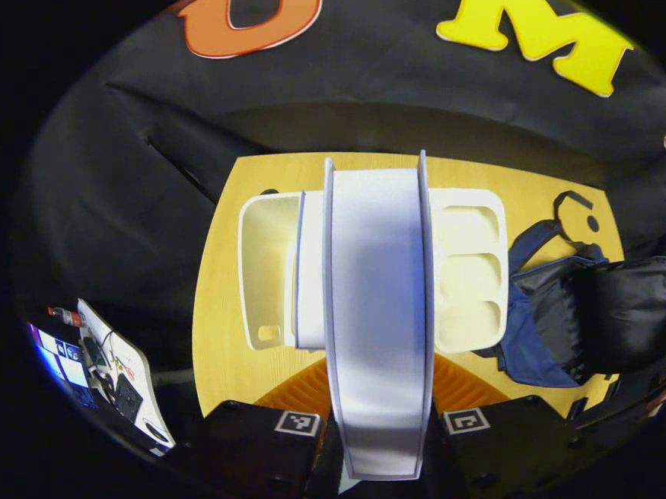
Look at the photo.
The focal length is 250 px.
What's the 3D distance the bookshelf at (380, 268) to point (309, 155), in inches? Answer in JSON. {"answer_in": 20.5}
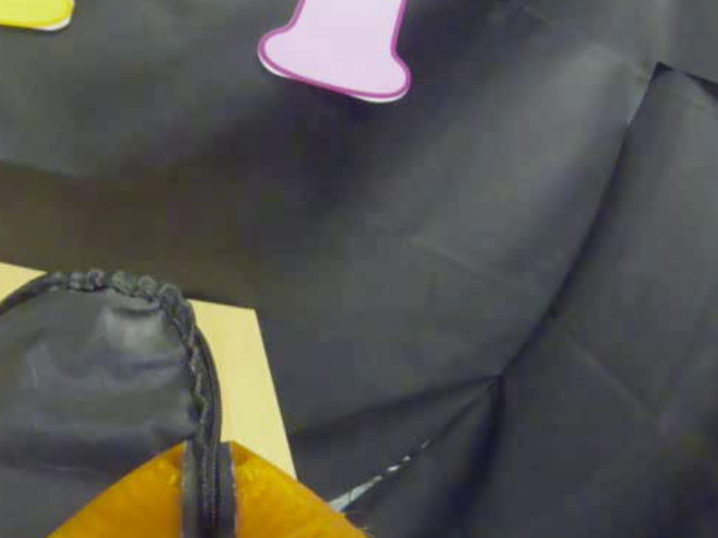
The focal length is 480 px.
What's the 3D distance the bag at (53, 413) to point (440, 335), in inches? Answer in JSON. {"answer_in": 25.8}
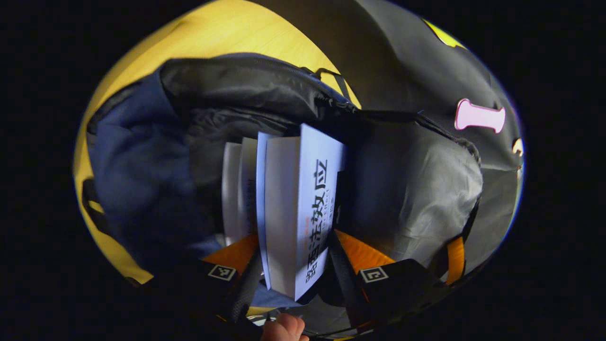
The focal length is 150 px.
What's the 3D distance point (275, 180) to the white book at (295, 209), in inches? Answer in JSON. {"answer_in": 0.8}
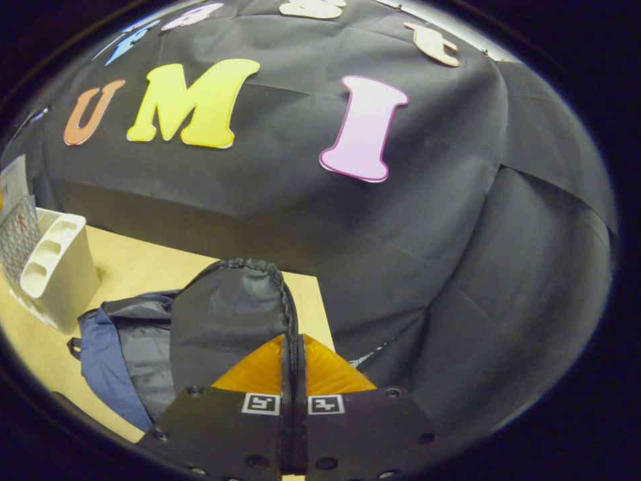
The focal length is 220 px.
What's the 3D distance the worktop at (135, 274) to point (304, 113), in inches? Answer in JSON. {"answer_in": 24.9}
